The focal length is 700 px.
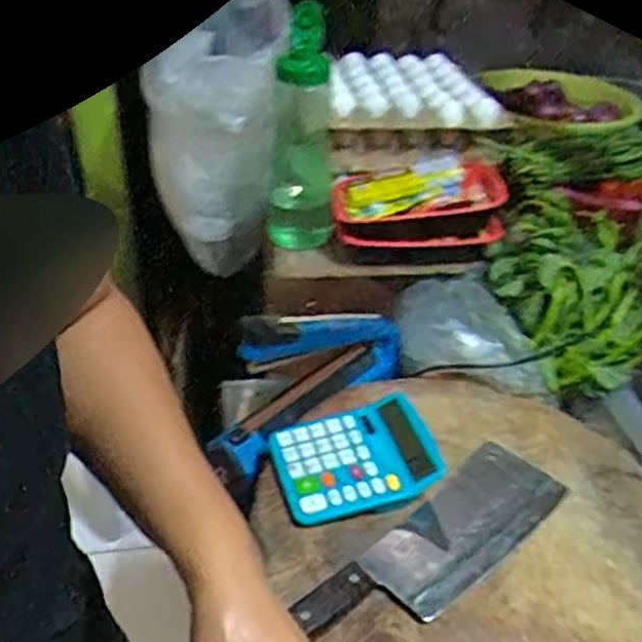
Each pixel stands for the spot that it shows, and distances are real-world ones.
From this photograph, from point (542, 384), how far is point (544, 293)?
0.101 m

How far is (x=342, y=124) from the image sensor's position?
0.996 meters

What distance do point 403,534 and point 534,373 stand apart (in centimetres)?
24.9

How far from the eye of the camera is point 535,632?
561 mm

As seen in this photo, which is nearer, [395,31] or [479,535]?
[479,535]

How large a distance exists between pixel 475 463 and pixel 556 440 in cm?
10.4

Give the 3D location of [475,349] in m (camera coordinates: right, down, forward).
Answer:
(0.173, 0.032, 0.795)

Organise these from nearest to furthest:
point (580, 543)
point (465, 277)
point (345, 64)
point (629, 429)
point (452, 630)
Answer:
point (452, 630) < point (580, 543) < point (629, 429) < point (465, 277) < point (345, 64)

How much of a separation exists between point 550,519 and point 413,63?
81.6 cm

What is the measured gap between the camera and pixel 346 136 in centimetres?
100.1

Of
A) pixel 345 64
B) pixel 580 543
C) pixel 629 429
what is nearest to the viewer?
pixel 580 543

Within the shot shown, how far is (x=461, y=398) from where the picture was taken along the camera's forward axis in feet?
2.570

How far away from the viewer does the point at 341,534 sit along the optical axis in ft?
2.028

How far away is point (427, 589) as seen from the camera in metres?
0.578

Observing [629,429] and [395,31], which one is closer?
[629,429]

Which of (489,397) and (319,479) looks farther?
(489,397)

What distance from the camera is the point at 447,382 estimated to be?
79.5 centimetres

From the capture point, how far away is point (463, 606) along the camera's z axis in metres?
0.583

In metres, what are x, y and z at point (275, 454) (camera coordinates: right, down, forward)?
(-0.044, 0.130, 0.682)

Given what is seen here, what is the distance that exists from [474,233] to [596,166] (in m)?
0.186

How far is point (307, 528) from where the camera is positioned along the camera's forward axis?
0.621 m

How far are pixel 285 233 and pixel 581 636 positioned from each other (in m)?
0.598

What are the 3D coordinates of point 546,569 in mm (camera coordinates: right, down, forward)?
(196, 216, 613)
